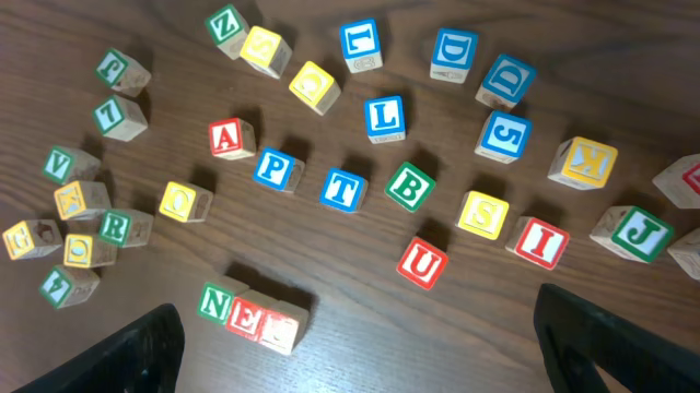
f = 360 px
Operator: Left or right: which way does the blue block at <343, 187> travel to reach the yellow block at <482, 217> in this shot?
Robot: right
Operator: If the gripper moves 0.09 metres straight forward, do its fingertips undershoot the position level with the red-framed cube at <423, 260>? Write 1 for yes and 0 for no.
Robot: 1
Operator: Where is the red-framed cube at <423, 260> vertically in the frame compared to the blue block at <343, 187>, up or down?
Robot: down
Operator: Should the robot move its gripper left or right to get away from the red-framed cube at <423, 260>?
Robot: left
